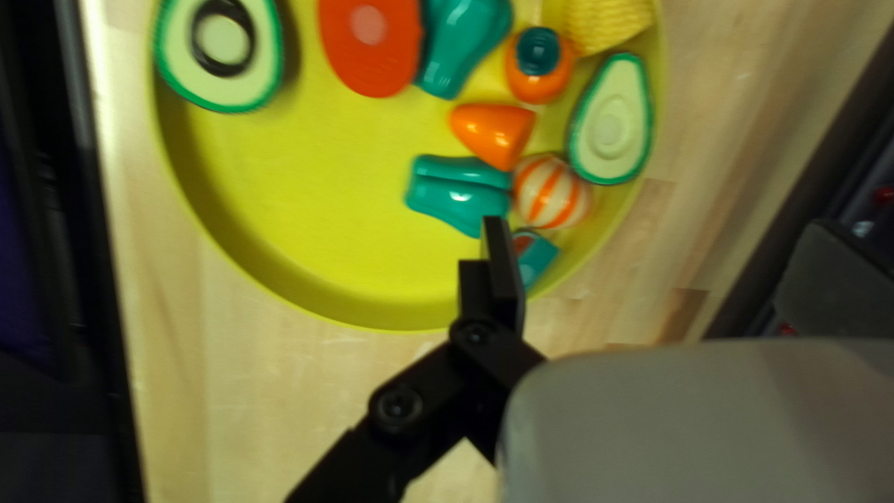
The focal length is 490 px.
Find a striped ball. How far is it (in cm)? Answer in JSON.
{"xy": [552, 190], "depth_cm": 26.9}
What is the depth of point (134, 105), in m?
0.234
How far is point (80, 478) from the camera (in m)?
0.344
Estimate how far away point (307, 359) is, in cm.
33.1
